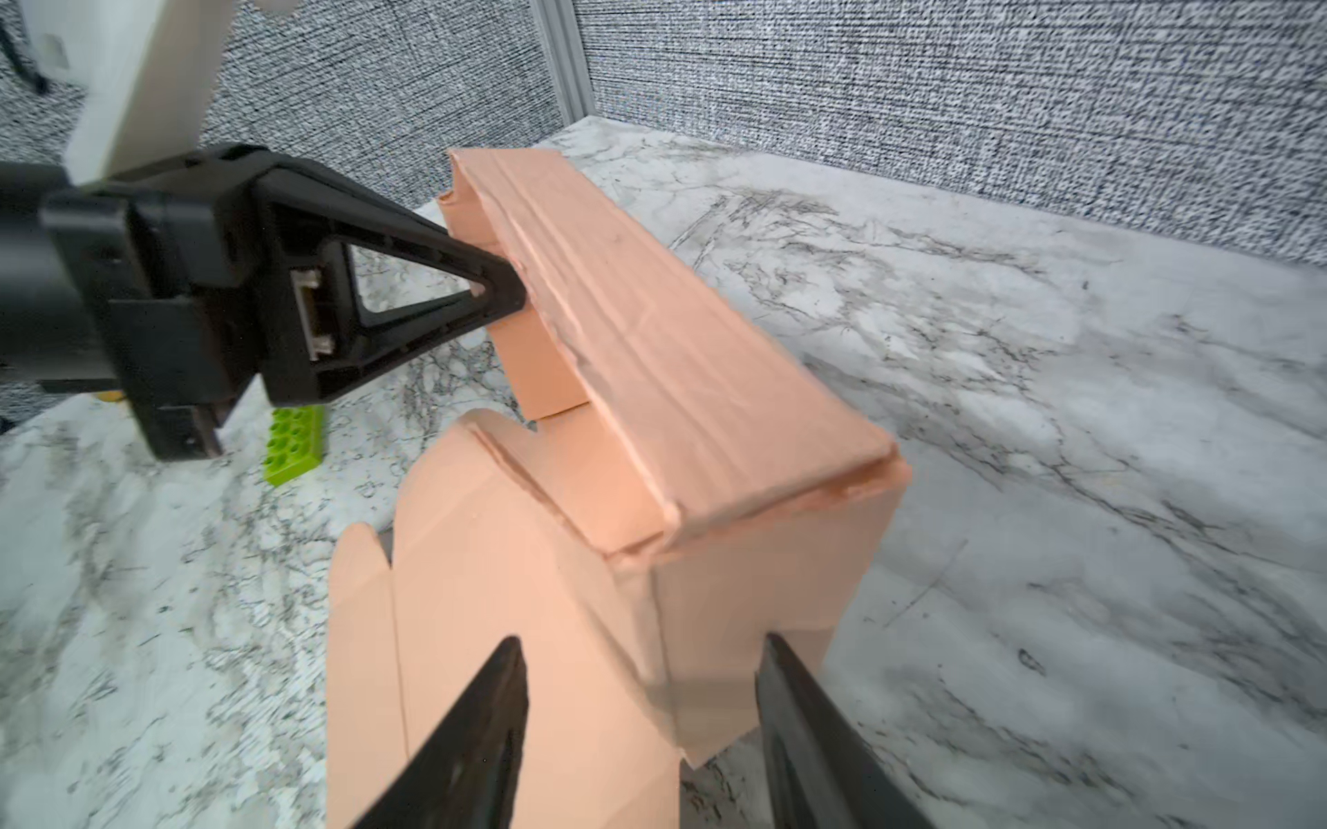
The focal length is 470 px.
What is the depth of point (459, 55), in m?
0.596
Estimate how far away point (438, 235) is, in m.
0.159
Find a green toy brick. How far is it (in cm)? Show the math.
Position in the image: (294, 441)
Edge pixels: (267, 445), (324, 446)
Size in pixels = sqrt((324 - 267)**2 + (446 - 445)**2) = 57 px
Real size ~ 3.6 cm
Distance = focal length * real size / size in pixels = 470 * 3.6 / 57 = 29.7 cm
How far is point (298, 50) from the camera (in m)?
0.499
